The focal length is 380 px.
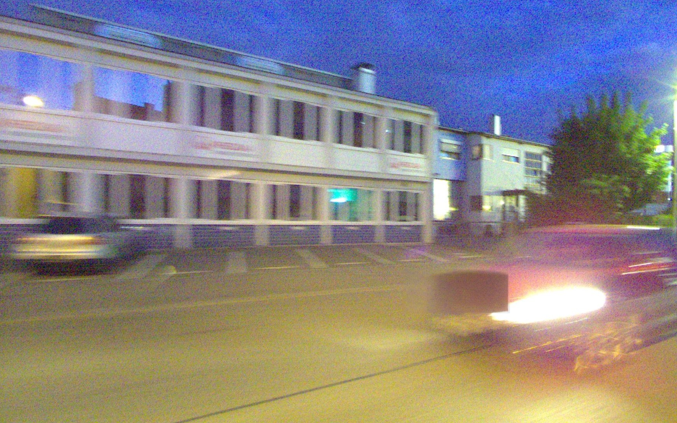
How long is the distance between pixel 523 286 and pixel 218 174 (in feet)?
40.6

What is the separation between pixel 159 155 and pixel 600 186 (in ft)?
70.6

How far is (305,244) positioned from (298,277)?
22.0 ft

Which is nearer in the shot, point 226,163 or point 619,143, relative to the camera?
point 226,163

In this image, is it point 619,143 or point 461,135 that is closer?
point 619,143

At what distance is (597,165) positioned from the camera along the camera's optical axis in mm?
22853

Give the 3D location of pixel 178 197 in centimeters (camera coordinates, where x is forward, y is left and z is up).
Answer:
(1405, 586, 50)

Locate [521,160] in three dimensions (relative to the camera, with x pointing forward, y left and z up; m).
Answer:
(35.33, -16.83, 4.52)

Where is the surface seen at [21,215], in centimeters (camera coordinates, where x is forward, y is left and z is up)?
(1439, 1190, -16)

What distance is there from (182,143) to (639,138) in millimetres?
26038

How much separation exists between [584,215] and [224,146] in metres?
19.1

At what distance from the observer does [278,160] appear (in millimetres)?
15642

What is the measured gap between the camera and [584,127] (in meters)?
26.4

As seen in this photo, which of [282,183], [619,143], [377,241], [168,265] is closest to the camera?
[168,265]

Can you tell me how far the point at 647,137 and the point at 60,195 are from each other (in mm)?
30704

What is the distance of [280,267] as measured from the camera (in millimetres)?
11359

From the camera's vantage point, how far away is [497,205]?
33.4 m

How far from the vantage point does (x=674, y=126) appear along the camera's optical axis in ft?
81.1

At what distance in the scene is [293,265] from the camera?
11.9m

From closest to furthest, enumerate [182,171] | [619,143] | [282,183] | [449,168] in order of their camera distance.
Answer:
[182,171], [282,183], [619,143], [449,168]

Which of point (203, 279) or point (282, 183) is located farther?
point (282, 183)

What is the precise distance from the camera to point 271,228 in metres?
15.8

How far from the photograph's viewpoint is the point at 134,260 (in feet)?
36.7
